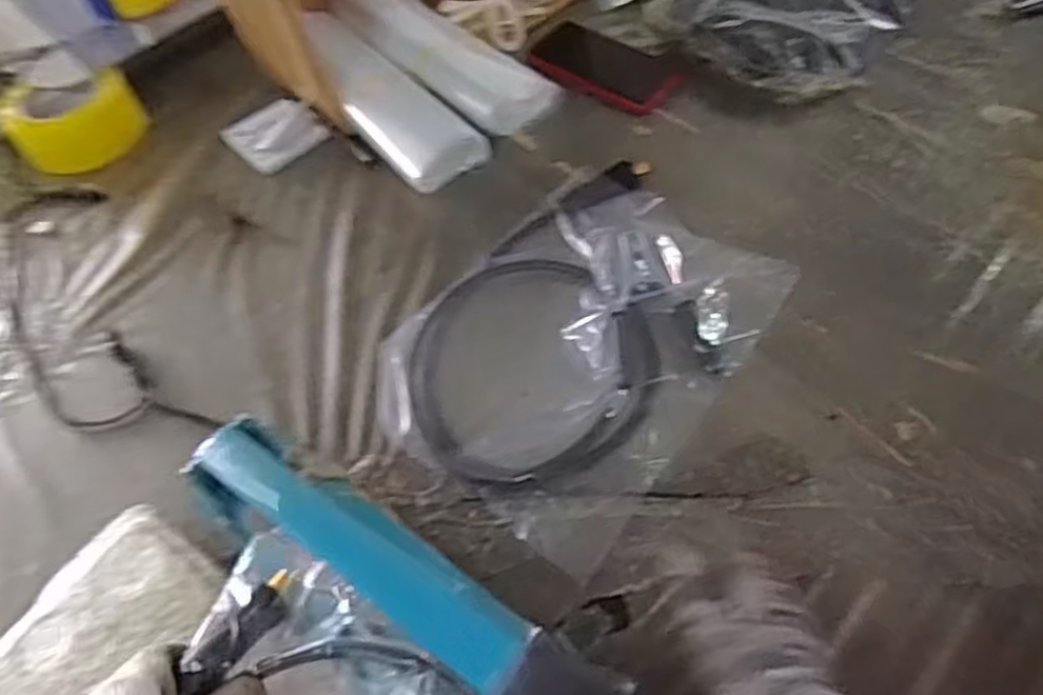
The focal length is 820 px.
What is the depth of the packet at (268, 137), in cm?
85.1
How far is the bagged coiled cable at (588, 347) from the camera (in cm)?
66.7
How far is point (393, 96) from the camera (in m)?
0.824
